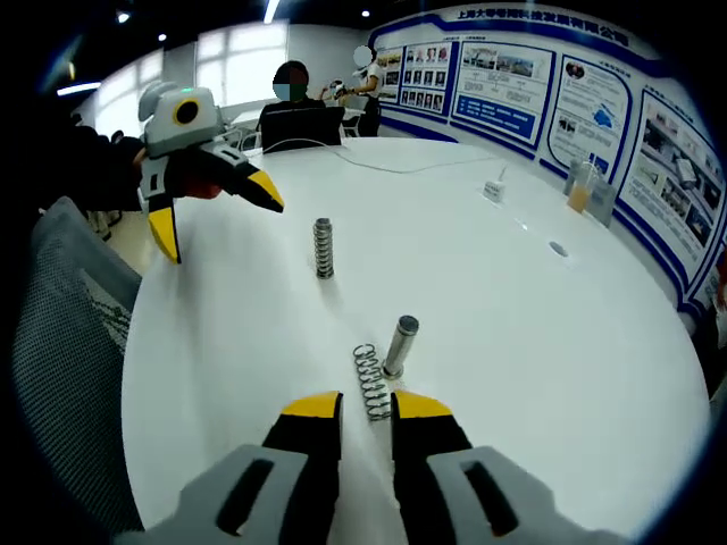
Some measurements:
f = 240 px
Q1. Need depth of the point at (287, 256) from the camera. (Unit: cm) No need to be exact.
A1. 24cm.

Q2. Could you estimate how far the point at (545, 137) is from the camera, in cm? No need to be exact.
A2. 134cm.

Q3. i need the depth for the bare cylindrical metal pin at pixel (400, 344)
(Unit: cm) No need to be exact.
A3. 12cm.

